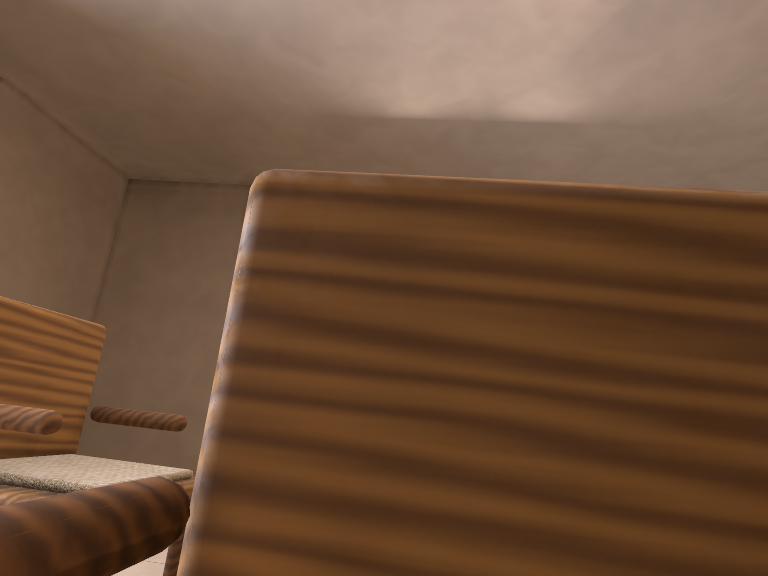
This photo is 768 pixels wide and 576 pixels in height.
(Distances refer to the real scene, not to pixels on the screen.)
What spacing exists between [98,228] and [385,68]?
381.9 centimetres

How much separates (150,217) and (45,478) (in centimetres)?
503.9

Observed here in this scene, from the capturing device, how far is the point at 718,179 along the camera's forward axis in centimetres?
455.4

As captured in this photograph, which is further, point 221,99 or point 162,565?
point 221,99

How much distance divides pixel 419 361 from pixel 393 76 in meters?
3.584

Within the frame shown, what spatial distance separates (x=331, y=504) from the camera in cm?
43.7

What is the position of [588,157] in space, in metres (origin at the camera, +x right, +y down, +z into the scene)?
(1.841, -1.175, 4.425)

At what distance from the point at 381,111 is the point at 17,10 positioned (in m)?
2.643

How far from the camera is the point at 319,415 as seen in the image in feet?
1.503

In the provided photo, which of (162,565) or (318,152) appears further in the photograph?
(318,152)

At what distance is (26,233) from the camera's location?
14.886 ft

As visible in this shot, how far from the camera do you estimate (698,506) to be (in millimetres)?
408

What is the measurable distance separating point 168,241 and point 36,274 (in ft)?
4.374

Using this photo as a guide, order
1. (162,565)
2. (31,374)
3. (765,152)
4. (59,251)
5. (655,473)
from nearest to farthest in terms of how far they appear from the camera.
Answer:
(655,473) → (31,374) → (162,565) → (765,152) → (59,251)

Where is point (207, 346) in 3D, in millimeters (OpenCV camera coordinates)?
(-1888, 626, 5257)

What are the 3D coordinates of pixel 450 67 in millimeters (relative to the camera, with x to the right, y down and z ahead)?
(473, -1568, 3494)

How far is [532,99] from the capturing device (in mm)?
3736

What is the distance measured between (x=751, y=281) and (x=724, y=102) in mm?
3984

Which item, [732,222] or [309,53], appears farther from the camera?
[309,53]

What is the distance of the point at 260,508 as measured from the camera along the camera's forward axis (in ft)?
1.449

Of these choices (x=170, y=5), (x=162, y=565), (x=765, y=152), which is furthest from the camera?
(x=765, y=152)

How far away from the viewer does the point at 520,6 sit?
2932 millimetres

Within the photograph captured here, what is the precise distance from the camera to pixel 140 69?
12.724 feet
